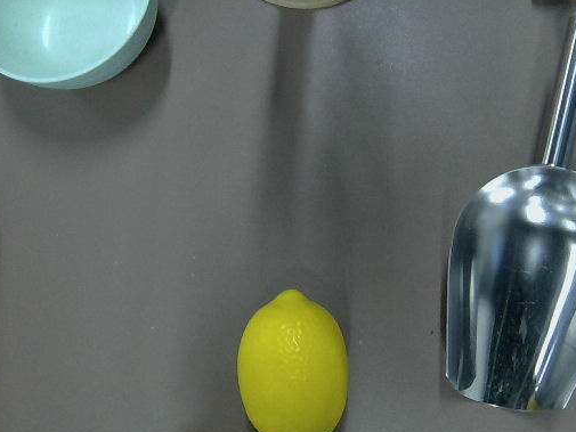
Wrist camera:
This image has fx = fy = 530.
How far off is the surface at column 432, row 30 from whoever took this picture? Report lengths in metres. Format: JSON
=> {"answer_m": 0.368}
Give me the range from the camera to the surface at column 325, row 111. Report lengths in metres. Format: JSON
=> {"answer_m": 0.369}
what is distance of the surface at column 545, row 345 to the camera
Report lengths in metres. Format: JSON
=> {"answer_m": 0.307}
